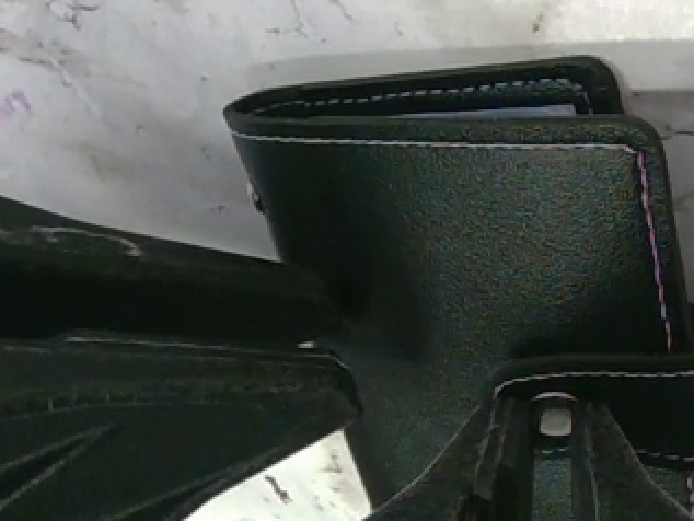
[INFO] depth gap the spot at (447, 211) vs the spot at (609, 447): 2.8 cm
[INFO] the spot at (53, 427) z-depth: 14.0 cm
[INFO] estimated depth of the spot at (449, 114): 14.8 cm
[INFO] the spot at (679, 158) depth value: 13.2 cm
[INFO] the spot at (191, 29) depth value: 18.0 cm
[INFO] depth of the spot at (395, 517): 9.6 cm
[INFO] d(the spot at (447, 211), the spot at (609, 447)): 4.5 cm
